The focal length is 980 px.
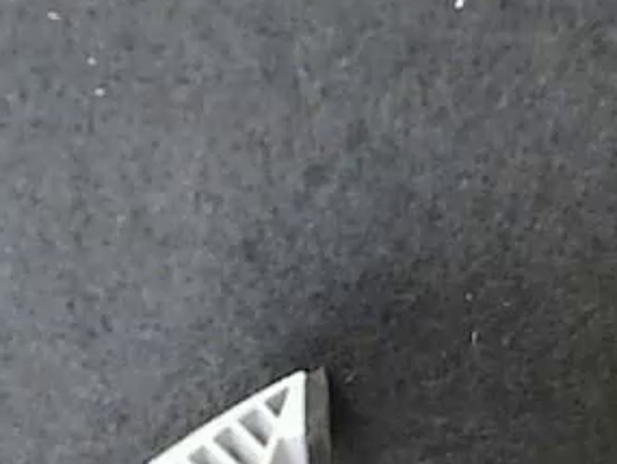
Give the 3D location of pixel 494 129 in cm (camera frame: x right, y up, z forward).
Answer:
(2.8, 1.6, 14.6)

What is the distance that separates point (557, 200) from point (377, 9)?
0.039m

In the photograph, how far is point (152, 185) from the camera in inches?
6.22

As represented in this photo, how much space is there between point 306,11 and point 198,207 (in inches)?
1.37

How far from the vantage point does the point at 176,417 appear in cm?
16.2

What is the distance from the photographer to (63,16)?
15.7 cm

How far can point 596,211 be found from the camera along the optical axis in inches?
5.71

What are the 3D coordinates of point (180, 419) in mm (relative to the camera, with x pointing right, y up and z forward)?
(-21, -31, 162)

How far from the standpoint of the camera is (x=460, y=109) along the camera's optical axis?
147 millimetres

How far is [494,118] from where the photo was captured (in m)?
0.146

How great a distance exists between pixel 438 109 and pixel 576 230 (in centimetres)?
2.8

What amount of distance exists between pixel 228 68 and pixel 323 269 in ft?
0.113

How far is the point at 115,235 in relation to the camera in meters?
0.160

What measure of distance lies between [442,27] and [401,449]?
0.218ft

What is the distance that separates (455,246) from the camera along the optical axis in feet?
0.492

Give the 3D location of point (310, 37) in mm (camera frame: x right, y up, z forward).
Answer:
(0, 29, 150)

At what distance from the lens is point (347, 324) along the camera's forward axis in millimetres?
155

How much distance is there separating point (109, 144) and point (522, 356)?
0.073 m
